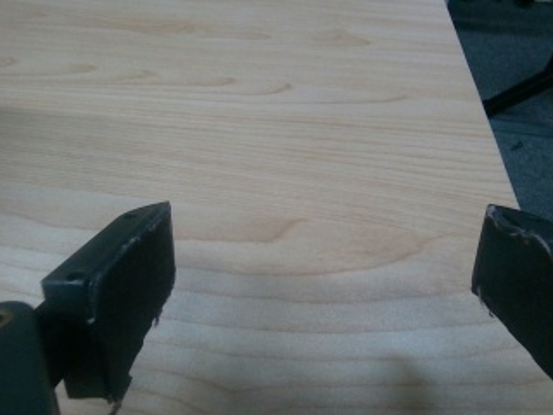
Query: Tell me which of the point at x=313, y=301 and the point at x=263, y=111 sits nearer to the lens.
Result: the point at x=313, y=301
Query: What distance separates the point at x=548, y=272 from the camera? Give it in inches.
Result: 2.8 inches
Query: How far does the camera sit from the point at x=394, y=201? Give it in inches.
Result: 6.2 inches
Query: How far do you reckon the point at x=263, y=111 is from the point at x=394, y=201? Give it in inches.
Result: 3.3 inches
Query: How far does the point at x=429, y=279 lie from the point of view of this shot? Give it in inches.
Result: 5.3 inches
